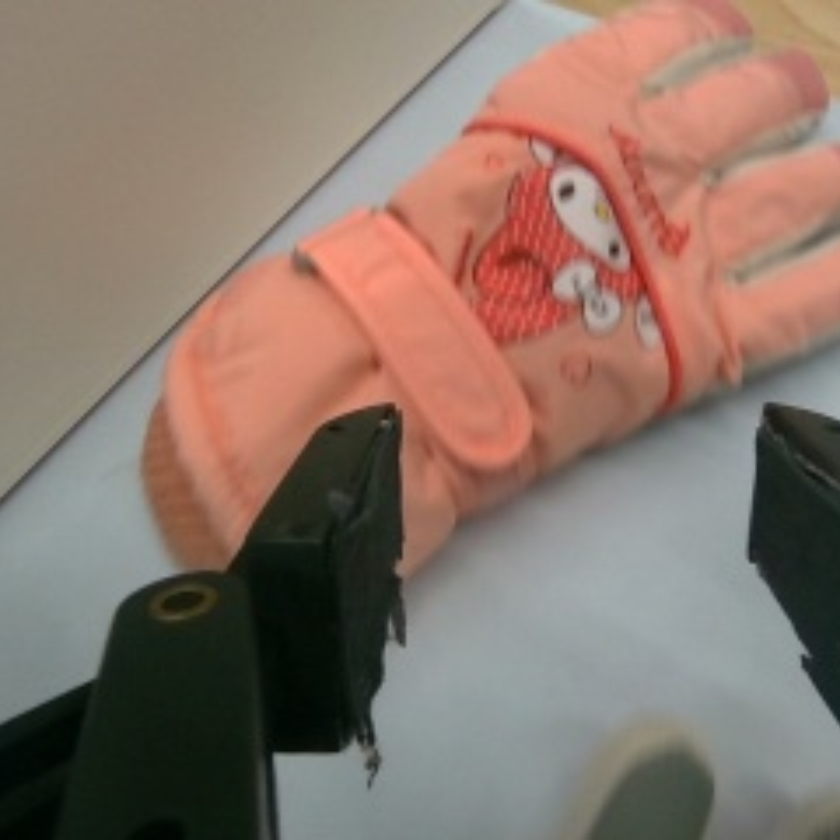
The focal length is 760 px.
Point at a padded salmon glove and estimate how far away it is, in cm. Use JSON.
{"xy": [610, 257], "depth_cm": 17.7}
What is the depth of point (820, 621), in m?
0.086
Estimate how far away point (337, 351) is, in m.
0.167
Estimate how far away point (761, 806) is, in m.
0.158
